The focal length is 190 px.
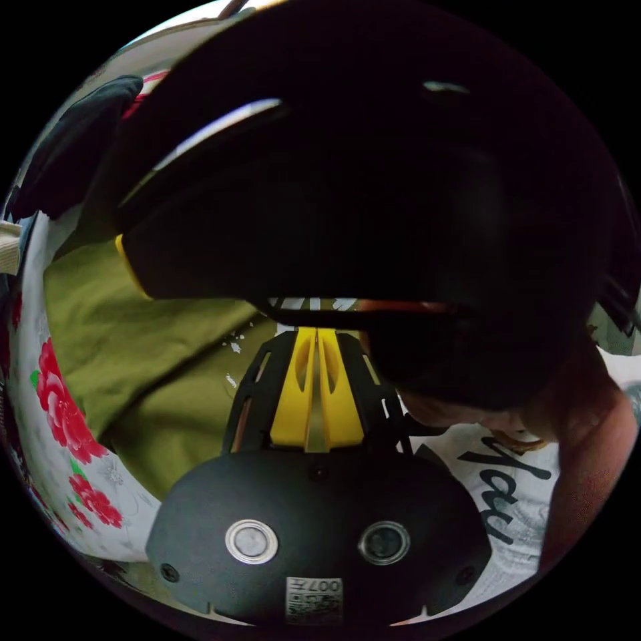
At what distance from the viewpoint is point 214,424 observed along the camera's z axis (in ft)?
0.511
